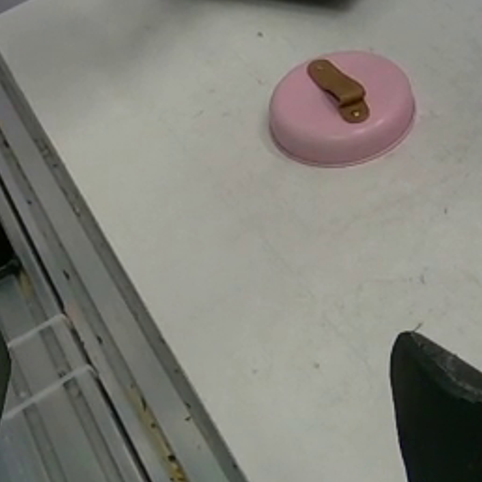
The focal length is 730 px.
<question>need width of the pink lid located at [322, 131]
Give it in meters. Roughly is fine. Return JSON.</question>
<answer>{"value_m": 0.10}</answer>
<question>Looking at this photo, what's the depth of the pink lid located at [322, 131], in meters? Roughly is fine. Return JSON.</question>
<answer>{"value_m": 0.52}</answer>
